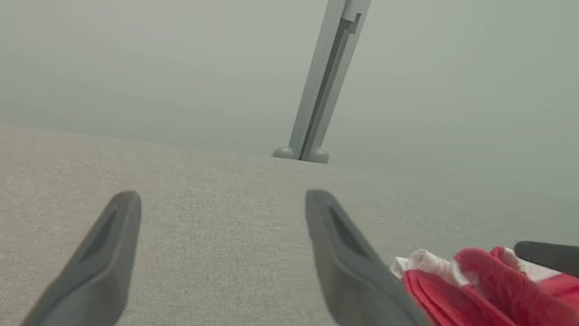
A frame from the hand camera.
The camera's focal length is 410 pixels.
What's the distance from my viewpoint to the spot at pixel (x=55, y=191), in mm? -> 318 mm.
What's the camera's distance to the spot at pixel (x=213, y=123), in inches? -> 30.6 in.
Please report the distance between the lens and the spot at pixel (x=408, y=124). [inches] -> 34.2 in.
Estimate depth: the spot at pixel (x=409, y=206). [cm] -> 44.7 cm.
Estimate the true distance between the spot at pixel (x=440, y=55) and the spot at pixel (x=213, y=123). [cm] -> 43.6 cm.
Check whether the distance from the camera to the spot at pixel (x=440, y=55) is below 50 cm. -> No.
